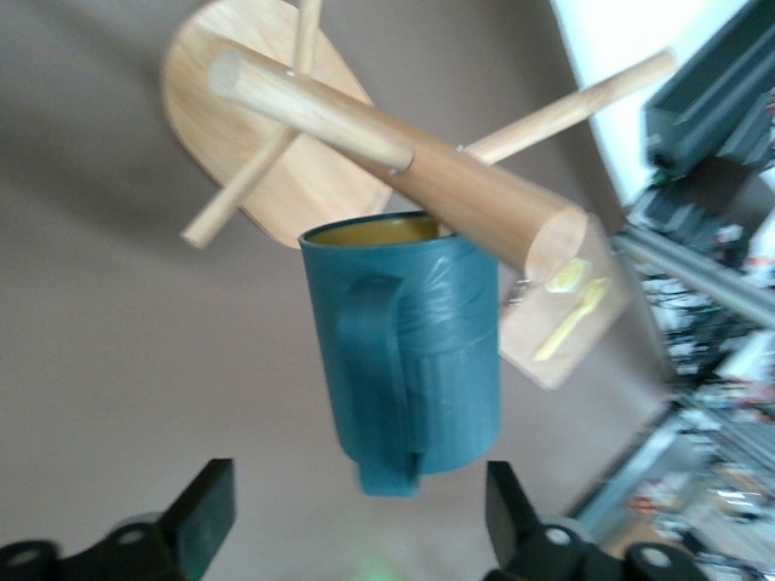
the cup near 405,293 maximum length - 10.4cm
depth at the cup near 405,293 - 15.8cm
object width the cup near 405,293 - 6.8cm
